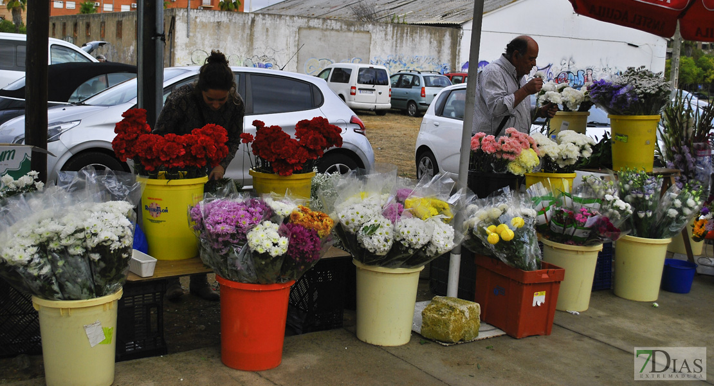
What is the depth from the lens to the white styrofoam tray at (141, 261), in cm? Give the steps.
Edges: (130, 260), (154, 270)
True size across the line of sight ≈ 13.8 cm
Apparent size = √((154 − 130)² + (270 − 260)²) = 26 px
Focal length ≈ 610 px
Depth = focal length × true size / apparent size = 610 × 13.8 / 26 = 323.8 cm
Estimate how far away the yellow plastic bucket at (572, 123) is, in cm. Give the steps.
Edges: (549, 123), (586, 123)
True size across the line of sight ≈ 35.1 cm
Apparent size = 586 − 549 = 37 px
Depth = focal length × true size / apparent size = 610 × 35.1 / 37 = 578.7 cm
